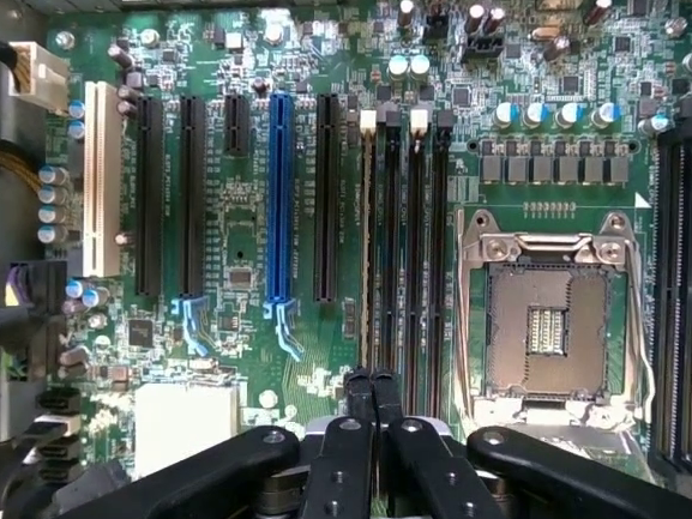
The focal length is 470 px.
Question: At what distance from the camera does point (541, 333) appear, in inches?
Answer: 8.0 inches

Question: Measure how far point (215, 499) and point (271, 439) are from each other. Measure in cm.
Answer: 1.8 centimetres

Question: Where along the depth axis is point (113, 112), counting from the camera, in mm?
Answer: 207 millimetres

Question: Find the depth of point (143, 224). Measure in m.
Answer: 0.208 metres

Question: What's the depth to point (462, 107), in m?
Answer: 0.206 metres

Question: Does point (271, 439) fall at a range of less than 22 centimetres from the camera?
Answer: Yes

